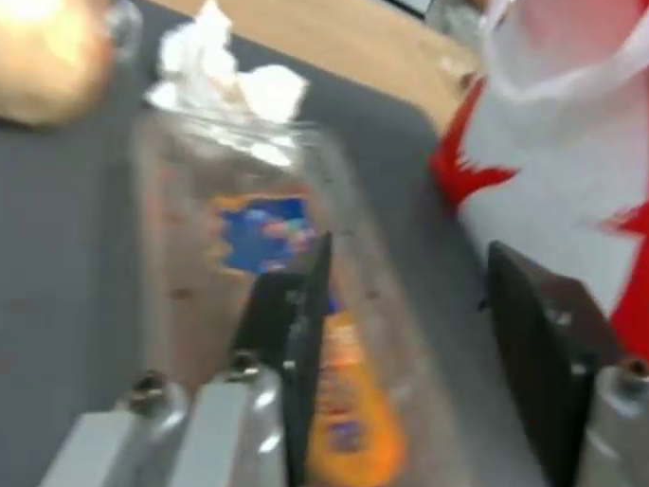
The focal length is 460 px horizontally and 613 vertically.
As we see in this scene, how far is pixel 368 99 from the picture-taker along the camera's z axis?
448mm

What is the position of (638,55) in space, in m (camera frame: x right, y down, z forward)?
(0.125, -0.056, 0.172)

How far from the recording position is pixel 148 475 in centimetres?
7.9

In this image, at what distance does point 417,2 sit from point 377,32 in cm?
286.7

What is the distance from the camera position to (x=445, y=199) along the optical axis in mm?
394

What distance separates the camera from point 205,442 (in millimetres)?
69

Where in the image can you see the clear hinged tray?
(194, 314)

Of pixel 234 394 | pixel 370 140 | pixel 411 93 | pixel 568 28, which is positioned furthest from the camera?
pixel 411 93

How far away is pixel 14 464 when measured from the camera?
151 mm

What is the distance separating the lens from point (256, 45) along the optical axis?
40.2 centimetres

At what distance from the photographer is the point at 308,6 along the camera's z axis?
21.09 inches

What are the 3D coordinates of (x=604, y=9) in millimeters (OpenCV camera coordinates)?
(140, -88, 219)

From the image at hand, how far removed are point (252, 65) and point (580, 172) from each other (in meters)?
0.250

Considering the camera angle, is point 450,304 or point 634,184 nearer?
point 634,184

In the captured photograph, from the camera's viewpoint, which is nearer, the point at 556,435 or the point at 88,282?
the point at 556,435

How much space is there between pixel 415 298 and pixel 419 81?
1.084 feet

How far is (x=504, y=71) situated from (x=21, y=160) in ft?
0.827

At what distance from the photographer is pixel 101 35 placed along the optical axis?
253 millimetres
